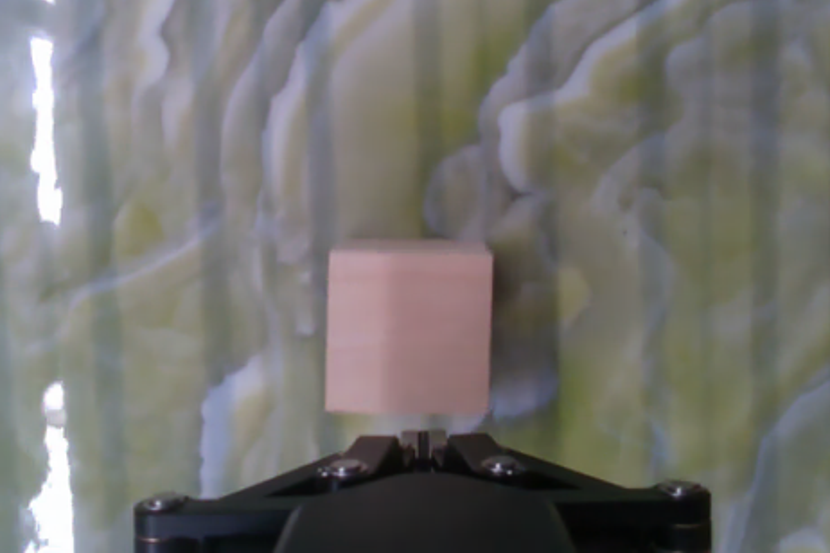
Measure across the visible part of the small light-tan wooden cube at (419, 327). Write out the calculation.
Physical span ≈ 4.9 cm
Endpoints: (327, 327), (489, 327)
Span in pixels = 489 - 327 = 162 px
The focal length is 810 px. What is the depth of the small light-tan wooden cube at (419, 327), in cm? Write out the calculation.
Distance = focal length × physical span / span in pixels = 810 × 4.9 / 162 = 24.5 cm
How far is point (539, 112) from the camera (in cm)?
29.1
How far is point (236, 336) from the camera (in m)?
0.296
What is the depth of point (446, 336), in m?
0.247
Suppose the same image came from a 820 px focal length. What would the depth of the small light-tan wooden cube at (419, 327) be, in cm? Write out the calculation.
Distance = focal length × physical span / span in pixels = 820 × 4.9 / 162 = 24.8 cm
